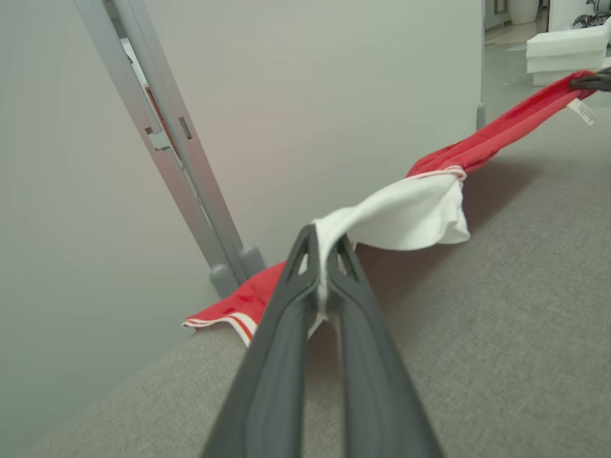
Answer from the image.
1. For the surface at x=117, y=82 and the surface at x=381, y=342, how much farther from the camera is the first? (in cm) Use a full sentence.
From the camera, the surface at x=117, y=82 is more distant than the surface at x=381, y=342 by 35.6 cm.
2. From this vantage point, how far off is the grey post at pixel x=171, y=145? (in cm) Use a full sentence.
Along the camera's viewing axis, the grey post at pixel x=171, y=145 is 48.6 cm out.
3. By what amount is the surface at x=332, y=95 deeper than the surface at x=569, y=271? (in cm) Use a full sentence.
Relative to the camera, the surface at x=332, y=95 is deeper than the surface at x=569, y=271 by 42.7 cm.
